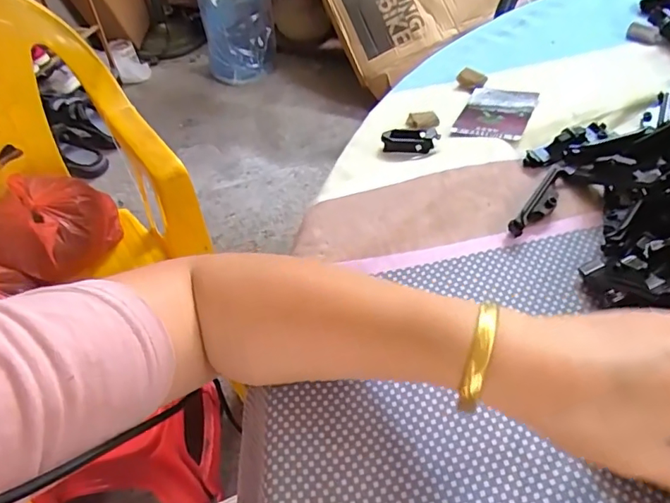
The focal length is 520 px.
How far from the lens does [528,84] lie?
0.51m

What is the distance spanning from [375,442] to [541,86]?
389 mm

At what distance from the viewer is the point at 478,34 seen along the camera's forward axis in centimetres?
60.9

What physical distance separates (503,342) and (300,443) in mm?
134

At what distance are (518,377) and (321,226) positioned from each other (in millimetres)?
211

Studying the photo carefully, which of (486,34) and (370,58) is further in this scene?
(370,58)

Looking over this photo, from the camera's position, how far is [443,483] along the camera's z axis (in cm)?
27.2

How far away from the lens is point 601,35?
1.910 ft

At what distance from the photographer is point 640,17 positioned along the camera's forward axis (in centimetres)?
58.7

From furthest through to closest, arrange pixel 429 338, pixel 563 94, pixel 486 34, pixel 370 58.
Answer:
pixel 370 58, pixel 486 34, pixel 563 94, pixel 429 338

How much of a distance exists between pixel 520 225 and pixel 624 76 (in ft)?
0.82

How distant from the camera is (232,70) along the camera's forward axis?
7.639 feet

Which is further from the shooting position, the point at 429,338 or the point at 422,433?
the point at 422,433

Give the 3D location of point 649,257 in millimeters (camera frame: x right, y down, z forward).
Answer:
(188, 4, 315)

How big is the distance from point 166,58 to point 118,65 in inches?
9.80

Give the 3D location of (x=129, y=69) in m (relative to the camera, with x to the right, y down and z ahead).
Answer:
(-0.953, -0.844, 2.396)

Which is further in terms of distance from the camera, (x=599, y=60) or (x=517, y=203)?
(x=599, y=60)

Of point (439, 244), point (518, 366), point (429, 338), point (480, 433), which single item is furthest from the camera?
point (439, 244)

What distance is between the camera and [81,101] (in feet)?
6.41

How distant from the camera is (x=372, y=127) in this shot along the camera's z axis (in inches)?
18.98

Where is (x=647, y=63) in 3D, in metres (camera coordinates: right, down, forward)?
(0.312, -0.188, 0.530)

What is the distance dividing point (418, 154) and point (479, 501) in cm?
28.5

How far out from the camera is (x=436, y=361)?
9.86 inches
